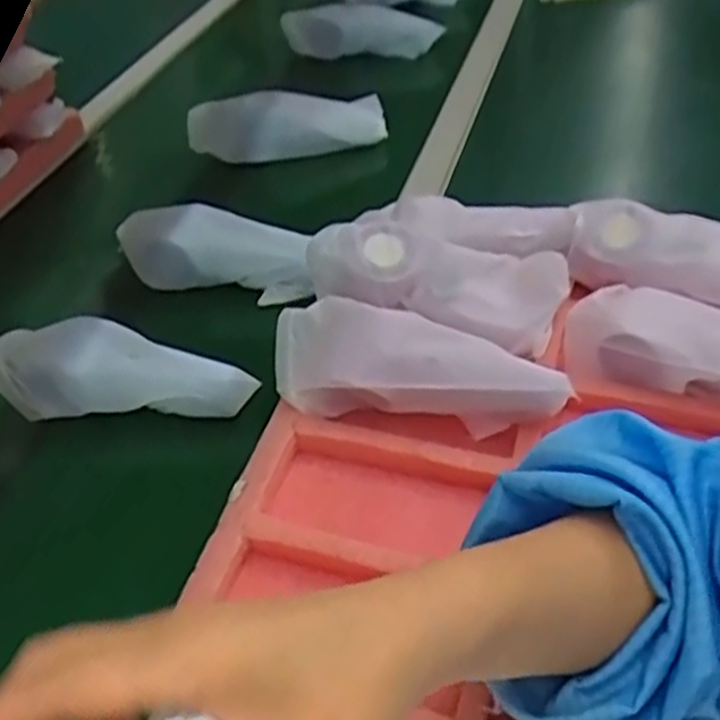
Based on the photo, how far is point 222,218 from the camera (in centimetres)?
71.5

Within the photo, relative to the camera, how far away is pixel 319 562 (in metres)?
0.468

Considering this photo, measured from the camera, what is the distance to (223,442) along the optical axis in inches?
24.23

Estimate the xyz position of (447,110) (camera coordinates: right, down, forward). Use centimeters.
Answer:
(10.3, -29.4, 95.1)

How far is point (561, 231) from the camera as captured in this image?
623mm

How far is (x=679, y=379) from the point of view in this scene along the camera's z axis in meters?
0.520

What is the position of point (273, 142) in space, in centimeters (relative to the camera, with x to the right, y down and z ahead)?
(-9.7, -24.4, 90.3)

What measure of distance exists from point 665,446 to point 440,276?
0.253m

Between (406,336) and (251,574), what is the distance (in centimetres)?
17.6

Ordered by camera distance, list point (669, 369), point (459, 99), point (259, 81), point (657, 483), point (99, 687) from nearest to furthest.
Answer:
1. point (99, 687)
2. point (657, 483)
3. point (669, 369)
4. point (459, 99)
5. point (259, 81)

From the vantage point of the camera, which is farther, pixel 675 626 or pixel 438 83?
pixel 438 83

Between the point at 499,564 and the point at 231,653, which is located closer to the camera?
the point at 231,653

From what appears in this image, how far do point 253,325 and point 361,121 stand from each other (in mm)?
327

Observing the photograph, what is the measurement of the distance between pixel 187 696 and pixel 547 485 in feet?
0.656

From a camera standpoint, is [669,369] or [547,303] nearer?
[669,369]

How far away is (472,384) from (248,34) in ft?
4.121

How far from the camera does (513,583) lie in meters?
0.299

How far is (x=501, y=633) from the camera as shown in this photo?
0.964 ft

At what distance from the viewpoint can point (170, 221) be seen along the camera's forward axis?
73.1 cm

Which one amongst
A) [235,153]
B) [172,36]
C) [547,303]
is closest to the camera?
[547,303]

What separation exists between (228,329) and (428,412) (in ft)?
0.798

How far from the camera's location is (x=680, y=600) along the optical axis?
1.067ft

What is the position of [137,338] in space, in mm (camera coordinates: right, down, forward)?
(-164, -16, 597)
